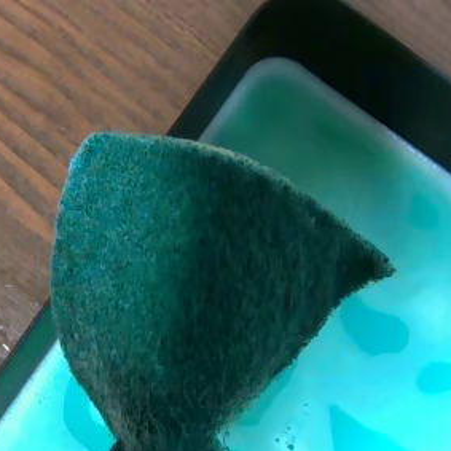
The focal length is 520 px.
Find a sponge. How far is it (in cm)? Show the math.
Pixel: (209, 265)
Endpoints: (56, 225), (259, 393)
Apparent span = sqrt((259 - 56)^2 + (393 - 225)^2) = 264 px
Physical span ≈ 4.7 cm
Distance = focal length * physical span / apparent span = 520 * 4.7 / 264 = 9.3 cm
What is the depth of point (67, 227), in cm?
9.4
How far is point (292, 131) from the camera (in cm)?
21.8
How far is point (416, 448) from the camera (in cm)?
21.6
